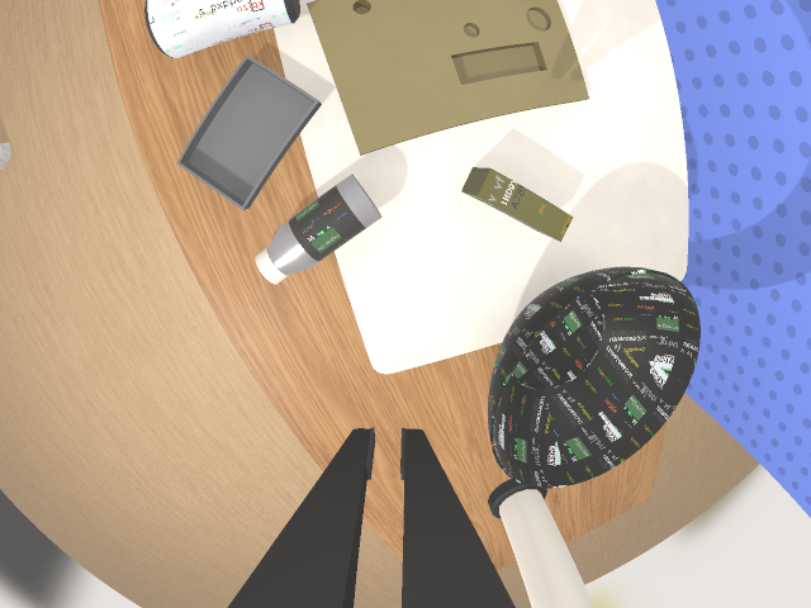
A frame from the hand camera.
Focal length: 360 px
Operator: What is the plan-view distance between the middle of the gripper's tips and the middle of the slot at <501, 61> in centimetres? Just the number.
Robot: 20.8
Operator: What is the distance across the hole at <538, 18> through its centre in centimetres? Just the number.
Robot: 2.5
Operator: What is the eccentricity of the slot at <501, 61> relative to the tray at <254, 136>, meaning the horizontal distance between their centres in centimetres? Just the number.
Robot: 21.8
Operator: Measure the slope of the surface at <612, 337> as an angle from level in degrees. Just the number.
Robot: 54
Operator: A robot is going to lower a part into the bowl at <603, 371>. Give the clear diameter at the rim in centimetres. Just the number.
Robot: 22.8
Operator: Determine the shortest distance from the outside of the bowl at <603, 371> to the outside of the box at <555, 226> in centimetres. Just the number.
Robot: 3.1
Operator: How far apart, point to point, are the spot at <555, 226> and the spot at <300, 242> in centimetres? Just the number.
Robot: 20.2
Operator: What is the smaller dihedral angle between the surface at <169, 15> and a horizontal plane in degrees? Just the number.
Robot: 27
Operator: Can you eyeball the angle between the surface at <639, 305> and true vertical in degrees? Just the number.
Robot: 30
